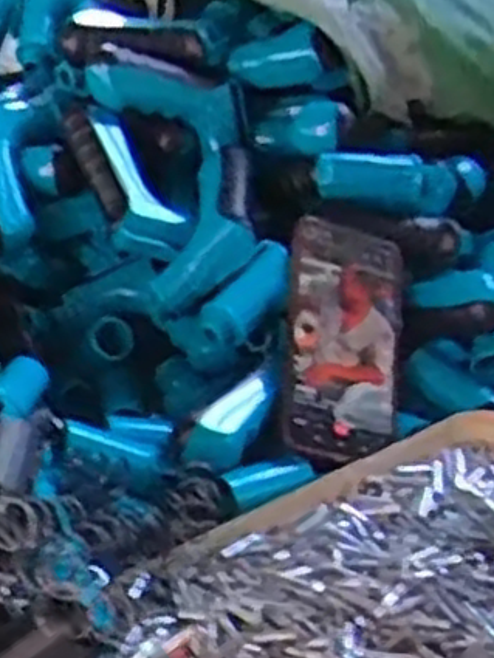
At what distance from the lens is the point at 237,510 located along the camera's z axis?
2.066 feet

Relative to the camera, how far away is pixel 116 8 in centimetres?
85.6

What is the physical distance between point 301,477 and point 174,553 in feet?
0.350

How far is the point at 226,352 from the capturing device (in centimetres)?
71.0

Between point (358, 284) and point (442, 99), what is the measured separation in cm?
24.6

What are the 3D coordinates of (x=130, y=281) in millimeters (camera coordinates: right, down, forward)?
(-85, -34, 777)

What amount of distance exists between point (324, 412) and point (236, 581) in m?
0.152

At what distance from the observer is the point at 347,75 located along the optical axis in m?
0.813

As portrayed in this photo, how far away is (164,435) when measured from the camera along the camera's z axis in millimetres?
653

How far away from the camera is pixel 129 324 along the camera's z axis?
766mm

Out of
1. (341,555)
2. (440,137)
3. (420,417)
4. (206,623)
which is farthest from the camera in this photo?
(440,137)

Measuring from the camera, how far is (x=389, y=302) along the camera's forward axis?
2.404ft

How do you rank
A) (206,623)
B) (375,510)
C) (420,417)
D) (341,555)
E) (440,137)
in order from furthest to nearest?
(440,137) > (420,417) > (375,510) > (341,555) > (206,623)

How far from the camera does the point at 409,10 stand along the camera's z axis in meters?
0.819

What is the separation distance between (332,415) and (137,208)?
209 millimetres

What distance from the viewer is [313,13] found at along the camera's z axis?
0.800 m

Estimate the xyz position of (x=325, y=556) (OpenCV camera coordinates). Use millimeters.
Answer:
(44, 126, 578)

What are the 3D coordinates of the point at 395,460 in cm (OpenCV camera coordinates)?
(9.7, 8.6, 68.4)

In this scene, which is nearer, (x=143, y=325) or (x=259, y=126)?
(x=143, y=325)

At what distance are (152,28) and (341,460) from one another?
35.6 cm

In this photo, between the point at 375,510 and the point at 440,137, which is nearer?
the point at 375,510

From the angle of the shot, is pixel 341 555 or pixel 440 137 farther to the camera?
pixel 440 137

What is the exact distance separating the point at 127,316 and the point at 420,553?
29.4cm
